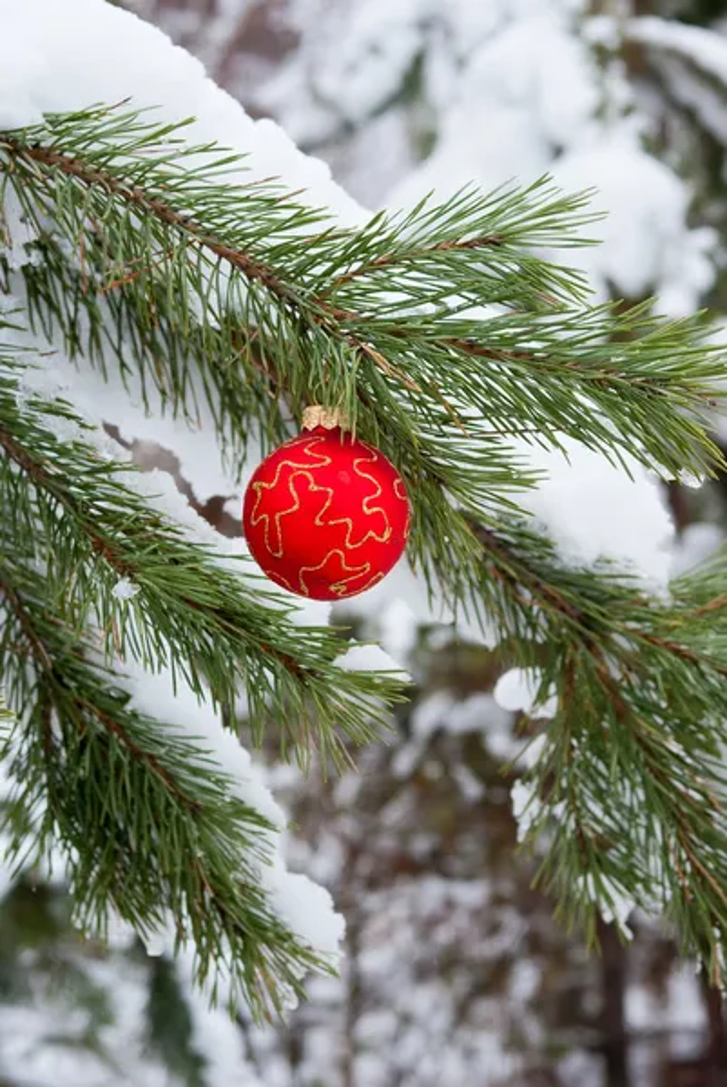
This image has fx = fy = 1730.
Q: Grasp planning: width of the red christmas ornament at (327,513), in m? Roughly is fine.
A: 0.06 m
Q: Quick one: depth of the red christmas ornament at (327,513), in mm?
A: 629 mm
